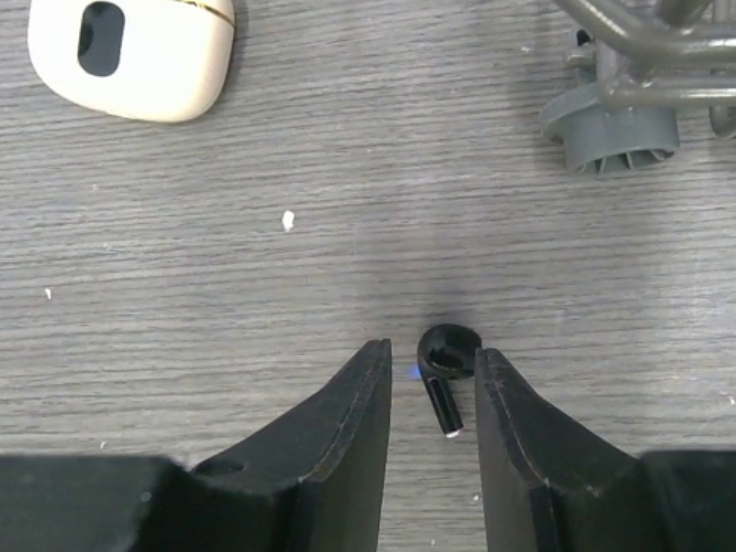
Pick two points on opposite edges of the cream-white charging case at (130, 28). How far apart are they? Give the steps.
True size ≈ 5.1 cm
Endpoints: (30, 10), (230, 47)
Apparent size = √((230 − 30)² + (47 − 10)²) = 203 px
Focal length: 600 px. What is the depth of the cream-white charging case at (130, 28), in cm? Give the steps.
Depth = focal length × true size / apparent size = 600 × 5.1 / 203 = 15.1 cm
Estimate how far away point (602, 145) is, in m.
0.135
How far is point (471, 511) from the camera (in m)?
0.172
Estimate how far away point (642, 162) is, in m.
0.153
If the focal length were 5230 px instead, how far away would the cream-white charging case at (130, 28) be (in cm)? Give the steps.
Depth = focal length × true size / apparent size = 5230 × 5.1 / 203 = 131.4 cm
